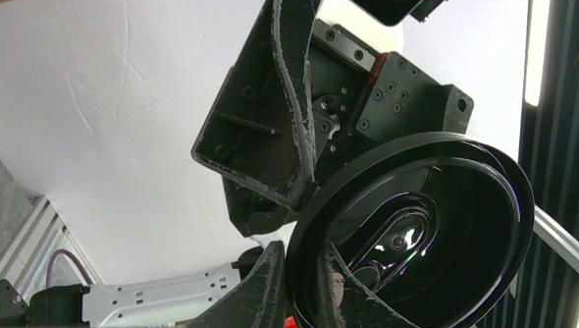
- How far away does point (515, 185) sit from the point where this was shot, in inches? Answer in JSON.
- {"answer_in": 5.4}
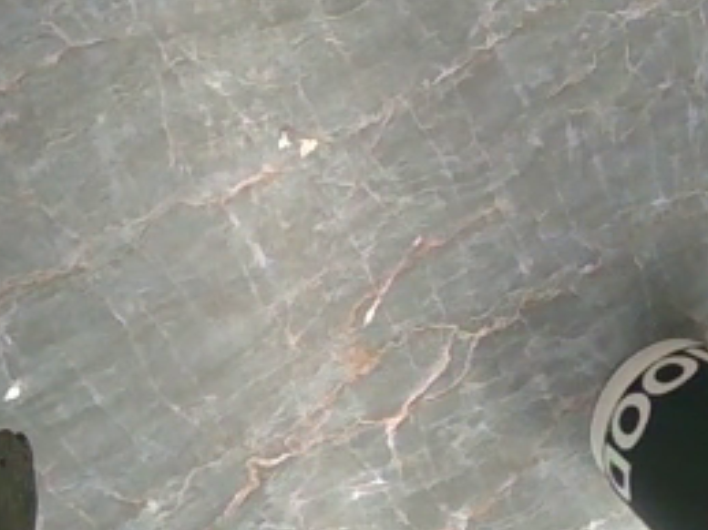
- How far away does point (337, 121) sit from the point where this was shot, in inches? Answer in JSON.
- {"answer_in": 13.9}
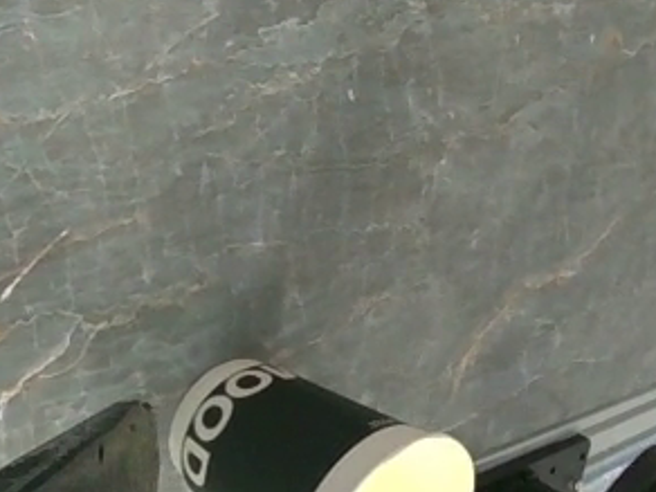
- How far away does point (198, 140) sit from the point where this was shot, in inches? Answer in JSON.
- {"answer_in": 15.2}
